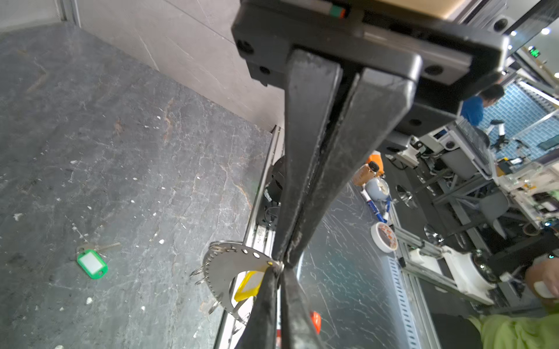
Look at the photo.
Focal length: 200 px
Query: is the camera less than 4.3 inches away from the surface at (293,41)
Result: yes
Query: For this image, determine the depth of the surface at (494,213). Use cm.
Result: 195.6
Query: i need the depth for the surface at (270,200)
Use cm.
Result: 53.1
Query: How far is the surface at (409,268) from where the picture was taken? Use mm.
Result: 627
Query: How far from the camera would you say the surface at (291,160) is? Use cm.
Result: 7.5
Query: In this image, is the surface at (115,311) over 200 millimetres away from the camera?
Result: yes
